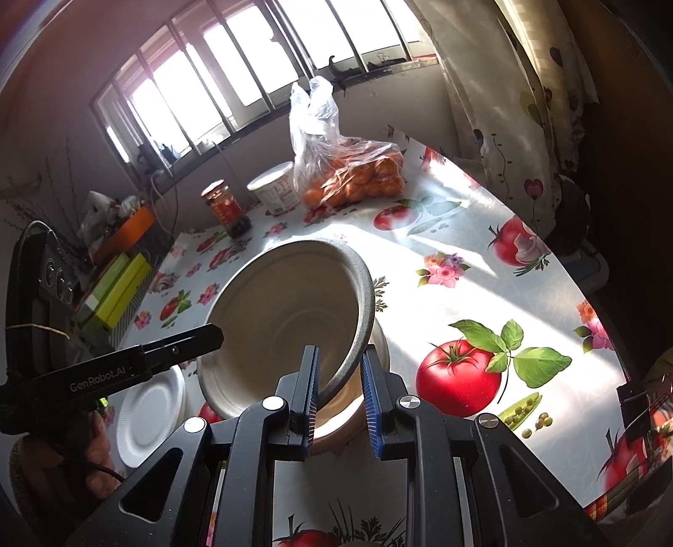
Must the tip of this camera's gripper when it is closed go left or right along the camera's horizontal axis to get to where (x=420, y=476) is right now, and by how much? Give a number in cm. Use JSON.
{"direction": "right", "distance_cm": 1.9}

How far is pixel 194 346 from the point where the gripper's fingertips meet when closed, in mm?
95

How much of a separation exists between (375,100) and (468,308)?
627 millimetres

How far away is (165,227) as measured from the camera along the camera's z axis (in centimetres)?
78.7

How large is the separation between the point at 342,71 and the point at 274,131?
0.269 metres

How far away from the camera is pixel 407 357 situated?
208 millimetres

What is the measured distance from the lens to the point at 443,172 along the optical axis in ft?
1.205

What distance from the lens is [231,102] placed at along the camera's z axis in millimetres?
619

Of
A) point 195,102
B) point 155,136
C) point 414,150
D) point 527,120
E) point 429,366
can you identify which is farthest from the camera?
point 155,136

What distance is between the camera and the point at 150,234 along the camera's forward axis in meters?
0.749

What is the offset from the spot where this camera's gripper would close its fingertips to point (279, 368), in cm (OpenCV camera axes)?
(-4.3, 2.5, 5.6)

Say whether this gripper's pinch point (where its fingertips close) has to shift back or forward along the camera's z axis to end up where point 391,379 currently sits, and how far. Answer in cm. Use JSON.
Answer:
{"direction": "back", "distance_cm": 3.6}

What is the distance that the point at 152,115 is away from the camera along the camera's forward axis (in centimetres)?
58.5

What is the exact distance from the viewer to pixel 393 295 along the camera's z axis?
0.863 feet

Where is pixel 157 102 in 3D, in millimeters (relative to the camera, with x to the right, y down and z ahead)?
(-609, -626, 552)

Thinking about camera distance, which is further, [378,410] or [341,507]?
[341,507]

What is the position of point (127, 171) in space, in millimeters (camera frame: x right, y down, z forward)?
(-761, -420, 646)

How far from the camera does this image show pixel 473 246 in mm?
261

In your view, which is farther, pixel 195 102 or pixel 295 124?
pixel 195 102

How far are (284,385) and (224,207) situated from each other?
541 millimetres

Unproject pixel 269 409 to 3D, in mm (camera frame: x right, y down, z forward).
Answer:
(-21, 39, 73)

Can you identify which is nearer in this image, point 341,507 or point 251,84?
point 341,507

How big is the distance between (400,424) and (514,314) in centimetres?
17.9

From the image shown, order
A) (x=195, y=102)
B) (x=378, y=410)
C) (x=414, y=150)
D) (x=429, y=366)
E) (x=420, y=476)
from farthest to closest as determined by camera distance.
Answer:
(x=195, y=102)
(x=414, y=150)
(x=429, y=366)
(x=378, y=410)
(x=420, y=476)

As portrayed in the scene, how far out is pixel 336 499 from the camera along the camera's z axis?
5.65 inches

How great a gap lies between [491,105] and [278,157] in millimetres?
577
